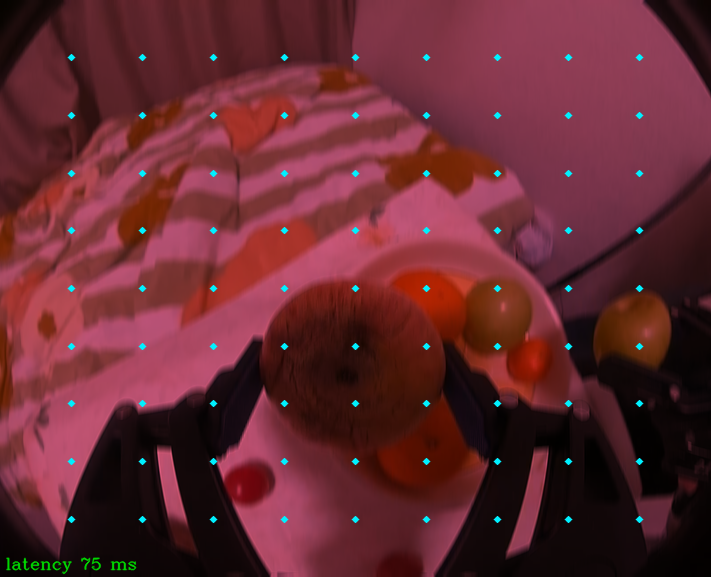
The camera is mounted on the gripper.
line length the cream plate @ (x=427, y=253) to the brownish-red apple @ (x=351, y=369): 14.5 centimetres.
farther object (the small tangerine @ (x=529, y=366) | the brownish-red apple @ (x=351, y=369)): The small tangerine.
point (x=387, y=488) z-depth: 12.1 centimetres.
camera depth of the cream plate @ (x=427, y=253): 20.7 centimetres.
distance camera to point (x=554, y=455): 5.1 centimetres.
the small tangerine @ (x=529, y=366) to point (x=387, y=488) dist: 12.9 centimetres.
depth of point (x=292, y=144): 58.1 centimetres.
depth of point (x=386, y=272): 20.0 centimetres.
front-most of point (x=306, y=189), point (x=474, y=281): Point (x=474, y=281).
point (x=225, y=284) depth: 37.9 centimetres.
